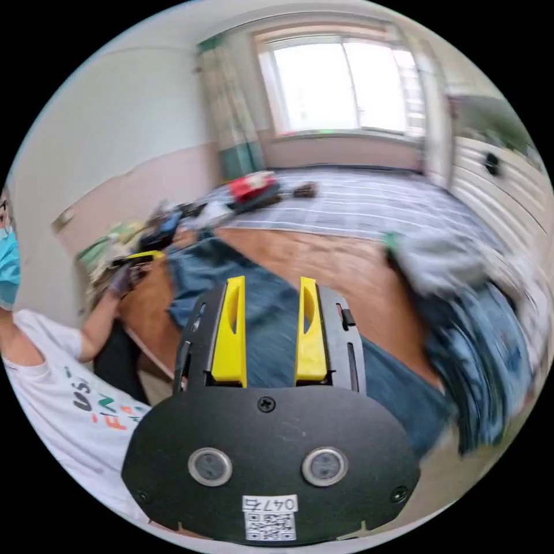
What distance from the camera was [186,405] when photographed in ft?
0.139

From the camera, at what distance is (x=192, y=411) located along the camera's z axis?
0.135ft

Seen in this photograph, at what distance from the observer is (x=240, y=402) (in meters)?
0.046

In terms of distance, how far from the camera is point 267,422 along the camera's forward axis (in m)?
0.041
